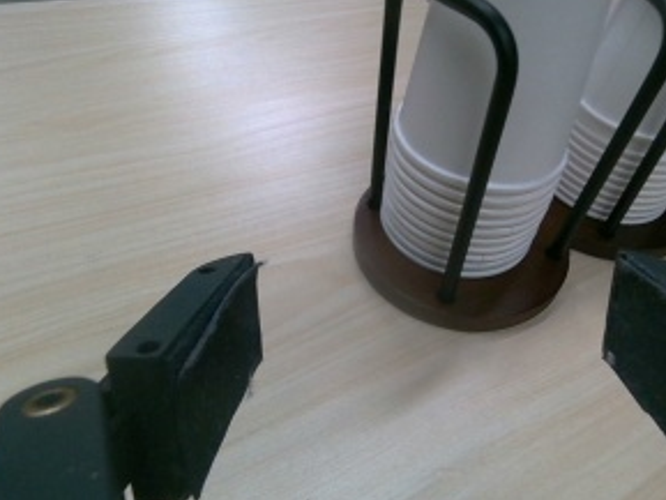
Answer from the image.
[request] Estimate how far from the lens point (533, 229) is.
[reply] 21.1 centimetres or so.
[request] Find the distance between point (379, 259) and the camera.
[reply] It's about 22.5 centimetres away.
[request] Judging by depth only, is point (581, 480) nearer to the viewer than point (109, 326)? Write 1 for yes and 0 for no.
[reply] 1
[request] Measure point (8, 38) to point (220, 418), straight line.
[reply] Close to 39.8 centimetres.
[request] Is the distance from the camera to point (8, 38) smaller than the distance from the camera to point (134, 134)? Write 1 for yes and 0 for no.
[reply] 0
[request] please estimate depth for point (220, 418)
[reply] It's 8.2 centimetres away.
